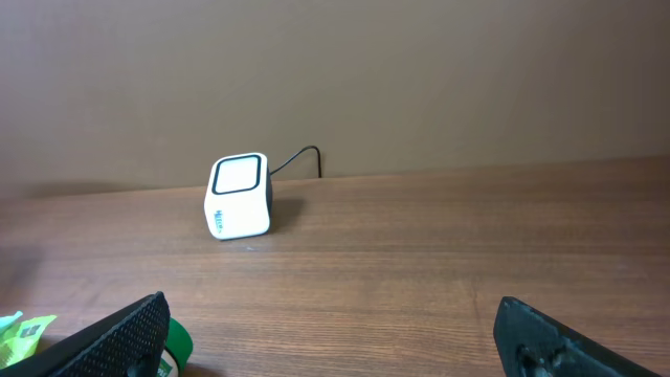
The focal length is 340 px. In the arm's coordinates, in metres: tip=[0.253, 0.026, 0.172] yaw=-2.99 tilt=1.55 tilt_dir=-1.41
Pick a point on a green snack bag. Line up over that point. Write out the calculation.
Green snack bag: pixel (19, 338)
Where the gripper would land: below the picture
Gap right in the picture ≈ -0.287 m
Gap up in the picture ≈ 0.131 m
Picture right, in the arm's axes = (cos(yaw), sin(yaw)) = (cos(-2.99), sin(-2.99)) = (-0.989, -0.151)
Picture up, in the arm's axes = (-sin(yaw), cos(yaw)) = (0.151, -0.989)
Move = gap right * picture right + gap up * picture up = -0.287 * (-0.989, -0.151) + 0.131 * (0.151, -0.989) = (0.304, -0.086) m
Target = tip + move = (0.253, 0.026) + (0.304, -0.086) = (0.557, -0.060) m
Distance to move = sqrt(0.304^2 + (-0.086)^2) = 0.316 m
Already lined up (within 0.02 m)? 0.316 >= 0.02, so no
